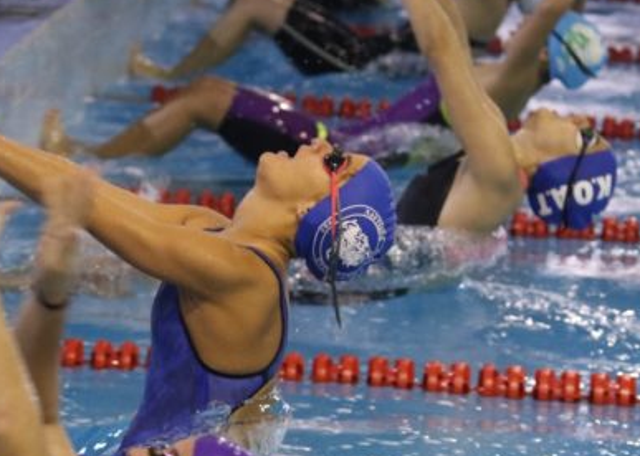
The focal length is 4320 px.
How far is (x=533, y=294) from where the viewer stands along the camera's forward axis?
13.4m

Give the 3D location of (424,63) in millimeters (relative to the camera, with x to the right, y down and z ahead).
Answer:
(450, -712, 18717)

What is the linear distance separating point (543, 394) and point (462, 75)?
879 mm

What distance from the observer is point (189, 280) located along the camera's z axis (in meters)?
7.80

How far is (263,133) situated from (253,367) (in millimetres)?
6171

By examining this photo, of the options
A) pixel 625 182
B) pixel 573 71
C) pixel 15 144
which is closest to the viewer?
pixel 15 144

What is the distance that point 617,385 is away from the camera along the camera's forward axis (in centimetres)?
1152

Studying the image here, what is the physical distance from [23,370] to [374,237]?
11.4ft

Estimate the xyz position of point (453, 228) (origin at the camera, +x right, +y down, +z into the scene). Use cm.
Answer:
(39, 0, 1251)

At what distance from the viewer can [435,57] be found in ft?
37.8

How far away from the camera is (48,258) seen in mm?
5279

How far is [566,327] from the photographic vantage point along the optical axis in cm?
1281

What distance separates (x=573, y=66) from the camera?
44.7 feet

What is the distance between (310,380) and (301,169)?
3.44 metres

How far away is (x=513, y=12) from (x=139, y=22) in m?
2.56

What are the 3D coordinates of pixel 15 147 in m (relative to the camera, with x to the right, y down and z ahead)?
(-0.55, -0.14, 7.77)

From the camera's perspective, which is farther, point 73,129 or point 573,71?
point 73,129

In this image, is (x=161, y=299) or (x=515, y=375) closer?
(x=161, y=299)

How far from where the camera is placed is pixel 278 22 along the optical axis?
16766 millimetres

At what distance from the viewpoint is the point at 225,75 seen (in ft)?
61.6

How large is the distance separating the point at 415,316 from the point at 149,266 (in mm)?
5320

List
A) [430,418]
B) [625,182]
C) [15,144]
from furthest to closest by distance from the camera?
1. [625,182]
2. [430,418]
3. [15,144]

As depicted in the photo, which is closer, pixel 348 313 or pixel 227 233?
pixel 227 233
